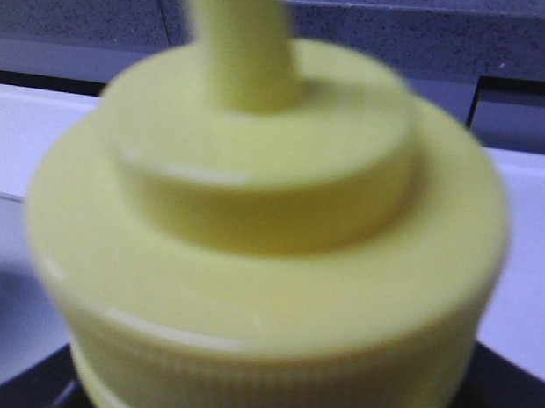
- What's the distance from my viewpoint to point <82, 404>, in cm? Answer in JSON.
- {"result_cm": 6.7}
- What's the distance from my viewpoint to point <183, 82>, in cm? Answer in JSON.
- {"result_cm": 6.8}
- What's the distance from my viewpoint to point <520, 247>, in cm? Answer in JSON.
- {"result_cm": 24.8}
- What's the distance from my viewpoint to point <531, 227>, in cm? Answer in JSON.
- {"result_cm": 25.7}
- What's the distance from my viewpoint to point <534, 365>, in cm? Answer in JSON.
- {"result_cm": 20.1}
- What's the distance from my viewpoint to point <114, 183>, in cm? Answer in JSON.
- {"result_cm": 6.2}
